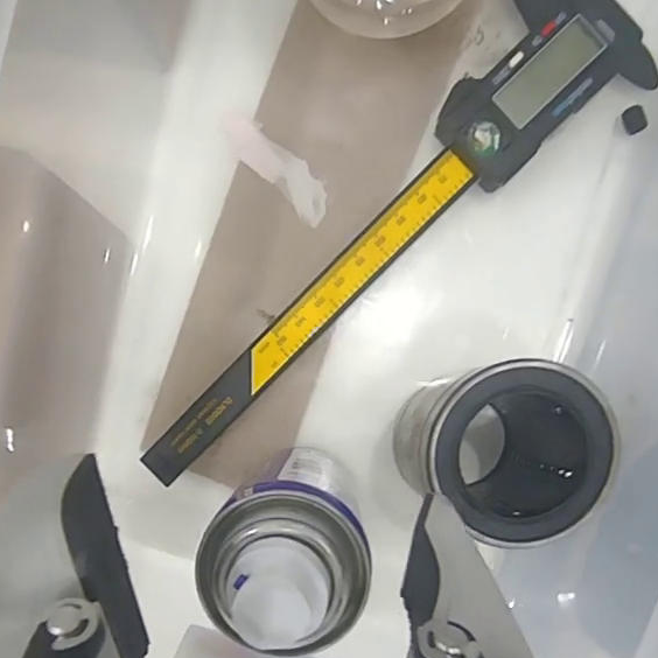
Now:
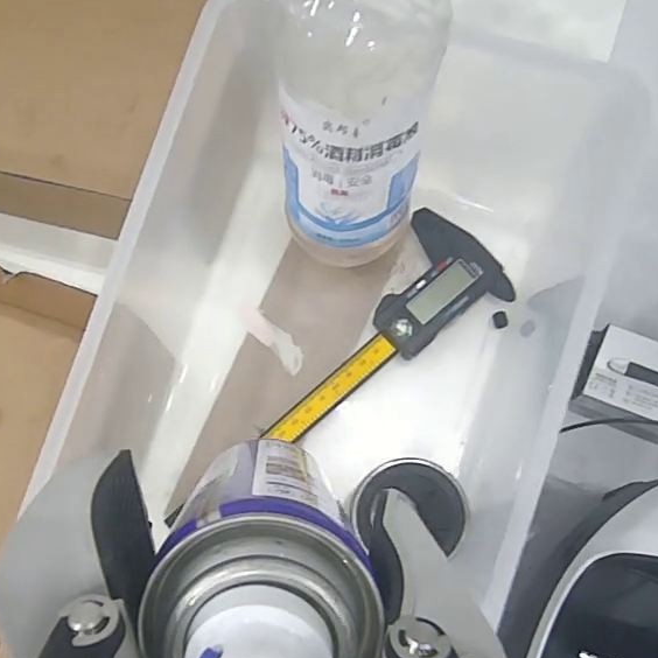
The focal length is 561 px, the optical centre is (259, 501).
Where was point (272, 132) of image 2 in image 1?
out of view
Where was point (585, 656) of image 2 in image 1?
hidden
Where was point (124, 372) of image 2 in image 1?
[36, 269]
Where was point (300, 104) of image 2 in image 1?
out of view
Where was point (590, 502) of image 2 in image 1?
hidden
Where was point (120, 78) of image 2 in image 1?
out of view
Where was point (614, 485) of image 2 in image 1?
out of view
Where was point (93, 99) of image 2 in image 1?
out of view
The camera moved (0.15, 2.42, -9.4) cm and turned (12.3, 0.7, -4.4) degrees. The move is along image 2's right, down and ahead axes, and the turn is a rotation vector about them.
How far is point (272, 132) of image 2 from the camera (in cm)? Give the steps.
Same point in image 1: out of view, so can't triangulate
Depth by eye ≈ 32.6 cm
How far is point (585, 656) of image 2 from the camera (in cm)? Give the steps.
Same point in image 1: hidden, so can't triangulate
Depth by eye ≈ 72.9 cm
